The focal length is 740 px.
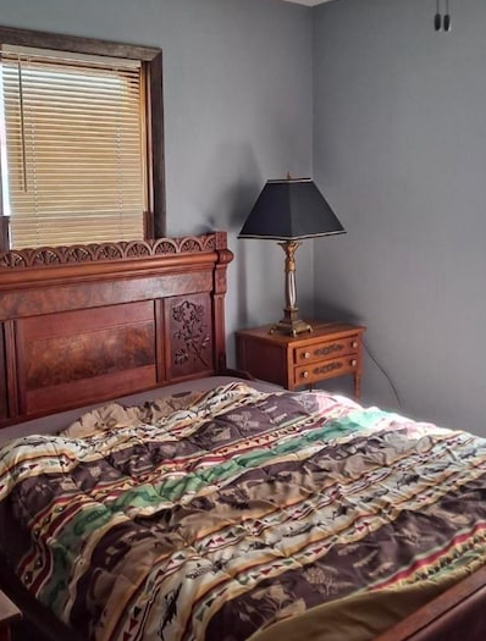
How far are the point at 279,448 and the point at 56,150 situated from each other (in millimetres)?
1581

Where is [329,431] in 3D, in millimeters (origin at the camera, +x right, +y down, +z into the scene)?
(311, 398, 2697)

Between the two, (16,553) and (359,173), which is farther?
(359,173)

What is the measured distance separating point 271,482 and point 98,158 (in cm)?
173

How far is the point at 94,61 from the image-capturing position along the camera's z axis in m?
3.18

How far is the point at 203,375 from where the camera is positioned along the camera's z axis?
3.65 m

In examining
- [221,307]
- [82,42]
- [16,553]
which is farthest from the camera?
[221,307]

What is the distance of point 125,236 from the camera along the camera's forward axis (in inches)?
134

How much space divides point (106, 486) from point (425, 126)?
232 cm

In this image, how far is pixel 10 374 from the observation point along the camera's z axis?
9.84 ft

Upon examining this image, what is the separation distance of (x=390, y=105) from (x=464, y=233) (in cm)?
77

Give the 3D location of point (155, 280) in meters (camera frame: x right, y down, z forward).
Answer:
(-0.40, -0.19, 3.39)

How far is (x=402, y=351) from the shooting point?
3833 mm

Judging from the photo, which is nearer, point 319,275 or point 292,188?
point 292,188

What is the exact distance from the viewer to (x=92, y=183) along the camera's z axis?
326 cm

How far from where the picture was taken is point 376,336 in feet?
13.0

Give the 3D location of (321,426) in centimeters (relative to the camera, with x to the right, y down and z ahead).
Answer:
(29, 39, 276)

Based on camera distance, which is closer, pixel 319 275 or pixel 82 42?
pixel 82 42

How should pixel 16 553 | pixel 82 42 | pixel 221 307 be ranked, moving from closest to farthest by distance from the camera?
pixel 16 553
pixel 82 42
pixel 221 307

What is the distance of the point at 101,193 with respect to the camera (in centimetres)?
330

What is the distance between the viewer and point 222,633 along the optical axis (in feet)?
5.25

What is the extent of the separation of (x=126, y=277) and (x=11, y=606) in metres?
1.78

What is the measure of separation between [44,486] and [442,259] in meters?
2.18
